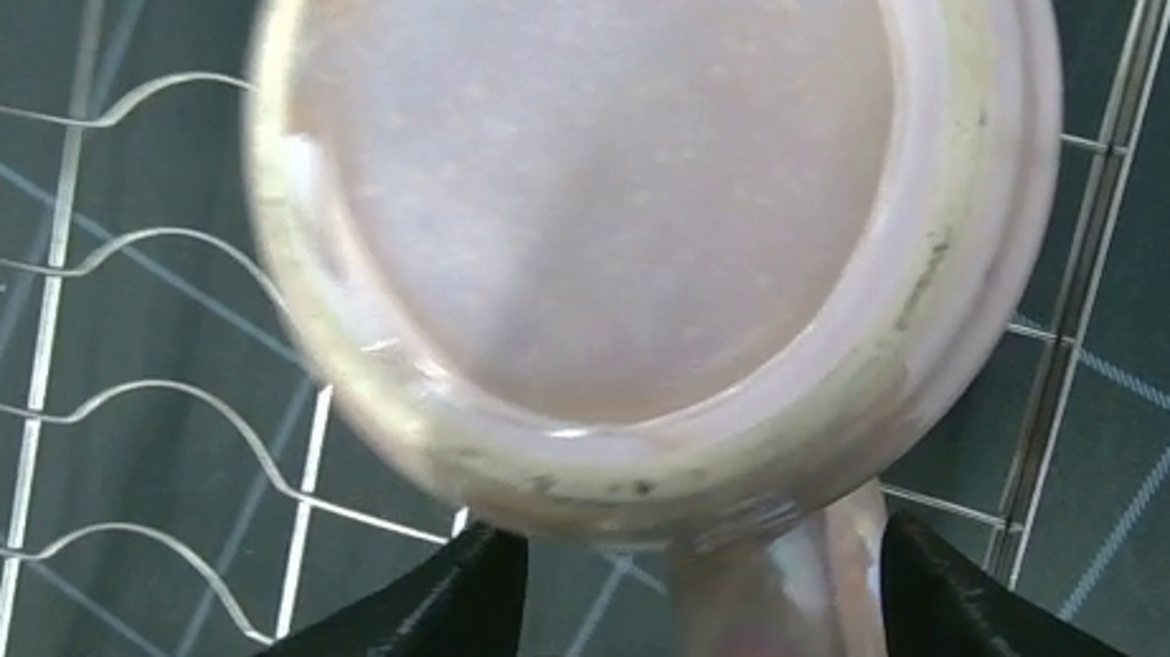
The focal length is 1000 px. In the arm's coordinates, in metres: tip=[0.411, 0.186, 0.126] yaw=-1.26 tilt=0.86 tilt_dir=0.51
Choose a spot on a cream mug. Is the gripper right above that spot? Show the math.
Cream mug: pixel (656, 110)
Spot straight below the gripper: (804, 471)
Gap right in the image ≈ 0.006 m (as if seen from straight overhead; perspective puts the point's pixel left of the landing spot)
Gap up in the image ≈ 0.051 m
Image right, in the arm's axes = (cos(yaw), sin(yaw)) = (cos(-1.26), sin(-1.26)) = (0.306, -0.952)
Image up, in the arm's axes = (-sin(yaw), cos(yaw)) = (0.952, 0.306)
Move = gap right × image right + gap up × image up = 0.006 × (0.306, -0.952) + 0.051 × (0.952, 0.306) = (0.050, 0.010) m
Goal = tip + move = (0.411, 0.186) + (0.050, 0.010) = (0.461, 0.196) m
Distance to move = √(0.050² + 0.010²) = 0.051 m
Lined up (within 0.02 m)? 0.051 ≥ 0.02, so no
